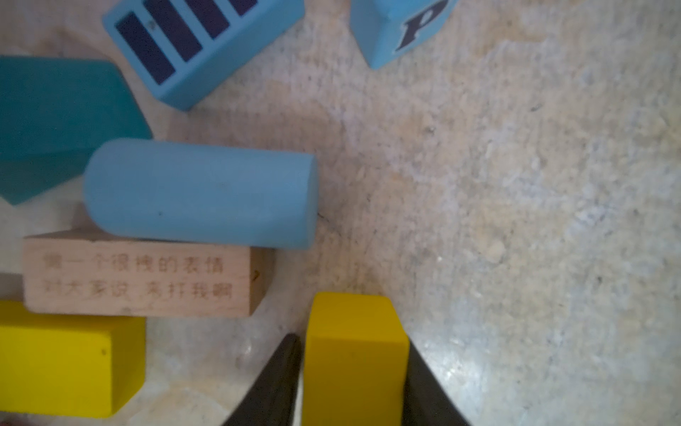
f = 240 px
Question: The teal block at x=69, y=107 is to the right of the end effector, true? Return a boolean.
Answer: false

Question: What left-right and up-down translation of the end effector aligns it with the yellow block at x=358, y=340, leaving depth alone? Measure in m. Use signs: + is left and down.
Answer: [-0.004, -0.024]

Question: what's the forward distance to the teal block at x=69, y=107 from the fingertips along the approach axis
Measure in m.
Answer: 0.020

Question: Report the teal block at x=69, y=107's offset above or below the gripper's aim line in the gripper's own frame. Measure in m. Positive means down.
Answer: -0.081

